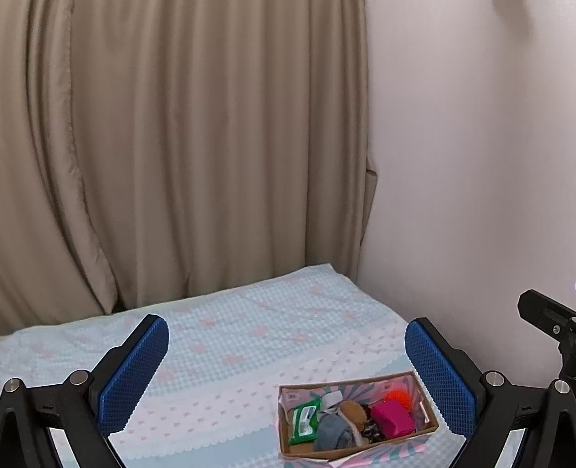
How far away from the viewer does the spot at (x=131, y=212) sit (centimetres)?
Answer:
Roughly 83.1 cm
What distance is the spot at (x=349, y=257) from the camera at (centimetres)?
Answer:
Roughly 123.8 cm
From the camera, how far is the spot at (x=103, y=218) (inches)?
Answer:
Roughly 31.8 in
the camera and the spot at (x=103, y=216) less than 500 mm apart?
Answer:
No
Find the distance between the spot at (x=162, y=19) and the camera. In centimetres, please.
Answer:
Roughly 62.4 cm
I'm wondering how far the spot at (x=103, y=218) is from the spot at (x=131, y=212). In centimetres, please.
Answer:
Roughly 11.1 cm
